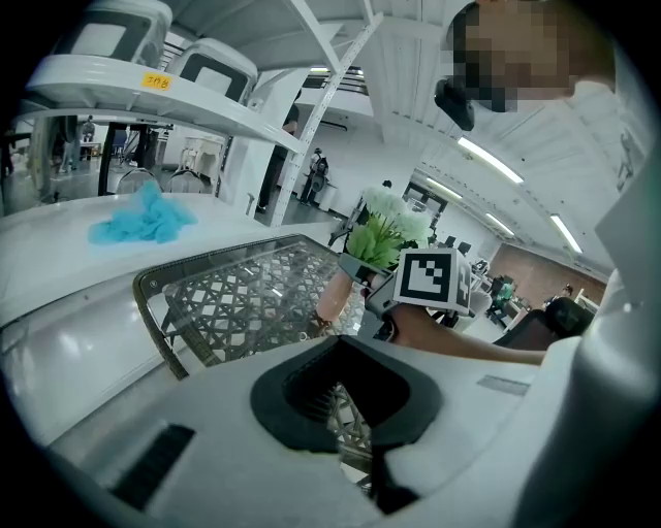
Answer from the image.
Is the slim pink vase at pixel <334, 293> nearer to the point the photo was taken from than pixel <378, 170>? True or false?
True
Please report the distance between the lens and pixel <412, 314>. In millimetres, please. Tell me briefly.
Pixel <412, 314> is at a depth of 174 millimetres.
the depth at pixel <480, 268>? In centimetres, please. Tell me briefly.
Looking through the camera, pixel <480, 268> is about 304 centimetres away.
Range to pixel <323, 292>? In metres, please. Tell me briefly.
From the lens, pixel <323, 292> is about 0.32 metres away.
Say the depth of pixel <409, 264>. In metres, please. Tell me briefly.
Pixel <409, 264> has a depth from the camera of 0.17 metres.
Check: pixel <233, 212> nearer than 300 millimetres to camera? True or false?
False
